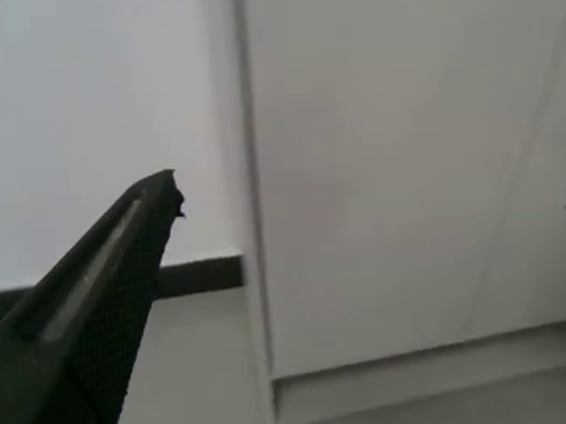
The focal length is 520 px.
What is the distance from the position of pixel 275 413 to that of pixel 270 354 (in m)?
0.162

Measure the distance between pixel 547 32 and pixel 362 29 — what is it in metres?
0.140

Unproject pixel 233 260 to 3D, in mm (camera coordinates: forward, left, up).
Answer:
(781, 72, -71)

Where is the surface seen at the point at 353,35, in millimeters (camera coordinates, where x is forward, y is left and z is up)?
(320, -44, 109)

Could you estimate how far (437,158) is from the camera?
1.323ft

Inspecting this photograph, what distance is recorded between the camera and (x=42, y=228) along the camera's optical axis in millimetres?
695

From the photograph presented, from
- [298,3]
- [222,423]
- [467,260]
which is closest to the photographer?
[298,3]

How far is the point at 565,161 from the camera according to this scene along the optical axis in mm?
435

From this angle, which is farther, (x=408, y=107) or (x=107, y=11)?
(x=107, y=11)

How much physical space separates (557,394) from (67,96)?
727mm

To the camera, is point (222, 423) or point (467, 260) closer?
point (467, 260)

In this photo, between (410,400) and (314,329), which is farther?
(410,400)

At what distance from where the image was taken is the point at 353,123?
365 millimetres

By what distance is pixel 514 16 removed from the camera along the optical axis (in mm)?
335

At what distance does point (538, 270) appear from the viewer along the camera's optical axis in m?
0.540

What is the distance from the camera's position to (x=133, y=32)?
55.7 centimetres

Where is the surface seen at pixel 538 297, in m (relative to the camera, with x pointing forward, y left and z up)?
(0.584, -0.297, -0.099)

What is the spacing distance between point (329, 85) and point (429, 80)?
73 mm

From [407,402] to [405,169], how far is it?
1.364 feet

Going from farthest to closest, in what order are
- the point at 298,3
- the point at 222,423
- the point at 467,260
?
the point at 222,423 → the point at 467,260 → the point at 298,3

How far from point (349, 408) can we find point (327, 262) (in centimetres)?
30.5

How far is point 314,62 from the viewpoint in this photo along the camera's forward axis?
0.327 meters

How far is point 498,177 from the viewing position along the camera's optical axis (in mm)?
433
